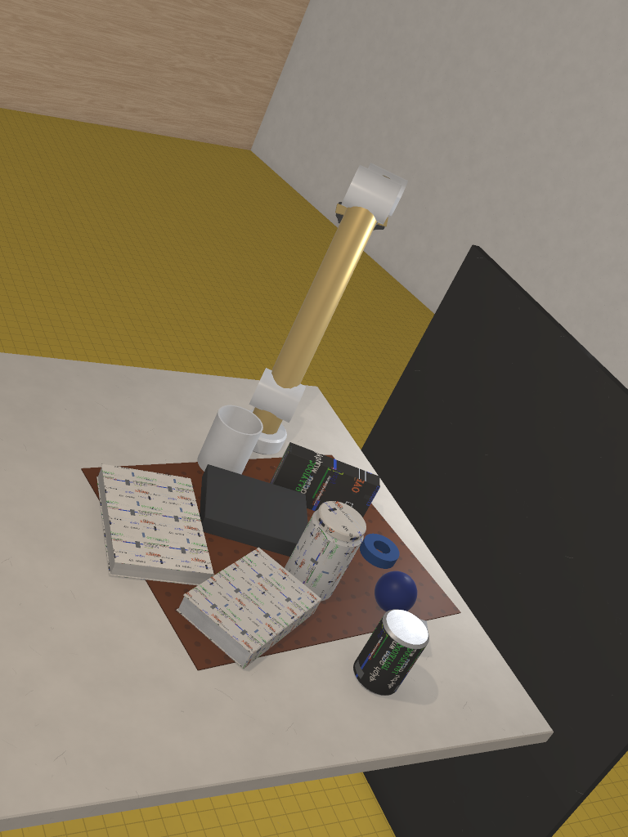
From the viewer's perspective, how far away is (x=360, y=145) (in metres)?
5.08

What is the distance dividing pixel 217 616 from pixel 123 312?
232.4 centimetres

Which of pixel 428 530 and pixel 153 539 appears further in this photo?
pixel 428 530

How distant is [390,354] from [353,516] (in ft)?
8.93

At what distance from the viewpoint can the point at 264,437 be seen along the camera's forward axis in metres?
1.81

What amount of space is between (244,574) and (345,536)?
161 millimetres

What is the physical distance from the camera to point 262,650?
1.38 meters

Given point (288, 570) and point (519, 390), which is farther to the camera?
point (519, 390)

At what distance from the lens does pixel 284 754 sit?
1273 millimetres

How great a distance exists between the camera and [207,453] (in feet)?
5.55

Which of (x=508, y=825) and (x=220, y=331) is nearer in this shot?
(x=508, y=825)

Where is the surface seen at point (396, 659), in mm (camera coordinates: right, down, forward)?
(116, 340, 1390)

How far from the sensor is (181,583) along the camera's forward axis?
145.0 centimetres

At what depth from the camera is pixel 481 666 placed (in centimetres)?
158.2

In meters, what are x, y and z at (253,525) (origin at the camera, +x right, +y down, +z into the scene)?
(-0.098, 0.173, 1.582)

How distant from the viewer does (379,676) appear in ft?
4.62

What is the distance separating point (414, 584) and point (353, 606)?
0.338ft

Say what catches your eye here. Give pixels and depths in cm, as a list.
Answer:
- jar (327,548): 147.7 cm
- box (252,511): 161.4 cm
